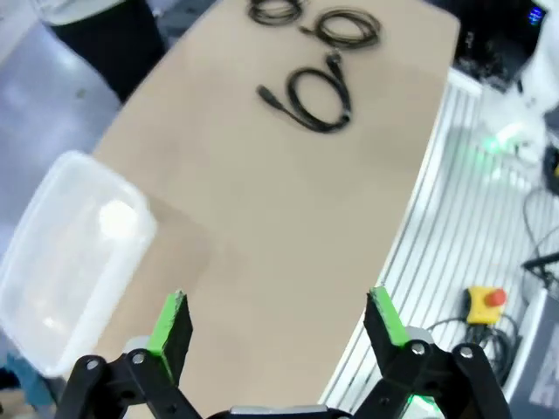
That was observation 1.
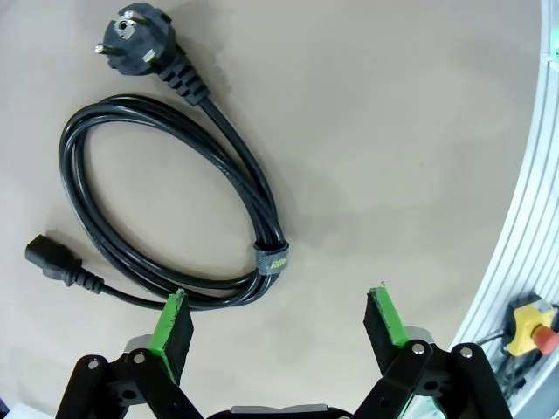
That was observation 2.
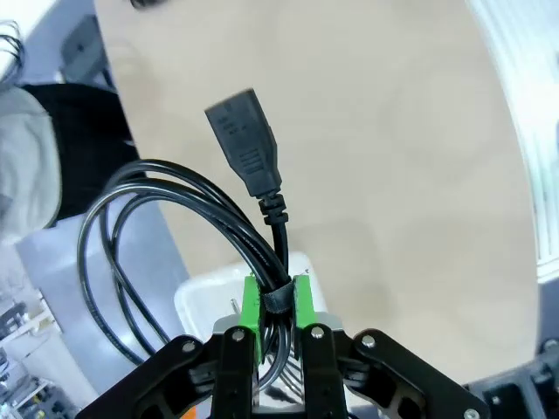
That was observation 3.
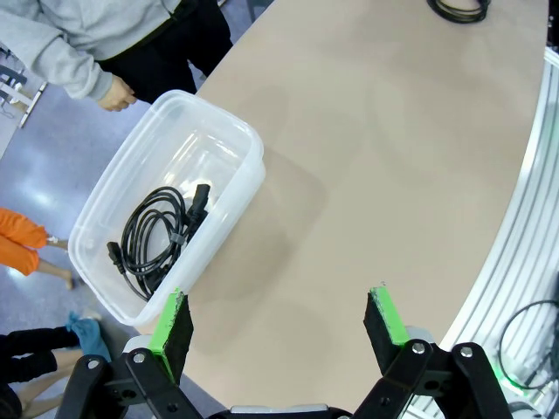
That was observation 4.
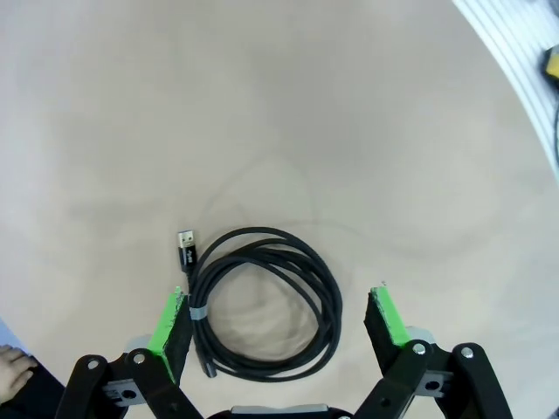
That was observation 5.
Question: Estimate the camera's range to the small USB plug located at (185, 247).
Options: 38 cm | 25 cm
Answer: 25 cm

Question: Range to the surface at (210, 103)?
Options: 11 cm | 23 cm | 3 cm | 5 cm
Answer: 23 cm

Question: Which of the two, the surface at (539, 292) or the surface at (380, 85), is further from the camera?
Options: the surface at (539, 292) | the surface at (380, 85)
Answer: the surface at (539, 292)

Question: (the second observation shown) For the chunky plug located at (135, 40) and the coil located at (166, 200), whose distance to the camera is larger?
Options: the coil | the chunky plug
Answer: the coil

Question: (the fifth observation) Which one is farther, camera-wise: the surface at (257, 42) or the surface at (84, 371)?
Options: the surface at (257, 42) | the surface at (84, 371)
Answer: the surface at (257, 42)

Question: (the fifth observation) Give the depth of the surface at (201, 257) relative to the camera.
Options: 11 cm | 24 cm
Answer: 24 cm

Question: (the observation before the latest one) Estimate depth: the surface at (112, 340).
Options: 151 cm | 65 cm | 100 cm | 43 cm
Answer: 151 cm

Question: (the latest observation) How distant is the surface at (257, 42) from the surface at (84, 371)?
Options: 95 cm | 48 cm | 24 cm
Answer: 24 cm

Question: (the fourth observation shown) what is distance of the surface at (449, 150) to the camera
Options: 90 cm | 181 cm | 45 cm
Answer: 45 cm

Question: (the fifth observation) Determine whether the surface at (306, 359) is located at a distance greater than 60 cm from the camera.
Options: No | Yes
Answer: No

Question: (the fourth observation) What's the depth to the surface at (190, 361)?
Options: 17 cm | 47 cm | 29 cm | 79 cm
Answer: 47 cm

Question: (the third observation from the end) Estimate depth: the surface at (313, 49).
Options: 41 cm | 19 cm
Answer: 41 cm

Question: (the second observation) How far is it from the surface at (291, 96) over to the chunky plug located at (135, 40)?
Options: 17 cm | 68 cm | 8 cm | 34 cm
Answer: 8 cm

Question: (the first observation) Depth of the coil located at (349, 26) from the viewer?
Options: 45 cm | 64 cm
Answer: 64 cm

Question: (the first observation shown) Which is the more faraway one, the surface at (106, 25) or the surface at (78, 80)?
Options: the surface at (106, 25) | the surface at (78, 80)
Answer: the surface at (78, 80)

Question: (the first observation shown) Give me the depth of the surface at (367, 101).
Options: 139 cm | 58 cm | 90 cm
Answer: 58 cm

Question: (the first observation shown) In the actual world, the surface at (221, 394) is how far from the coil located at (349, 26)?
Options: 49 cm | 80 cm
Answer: 80 cm

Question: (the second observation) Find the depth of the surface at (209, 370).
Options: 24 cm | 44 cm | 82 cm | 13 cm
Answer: 24 cm

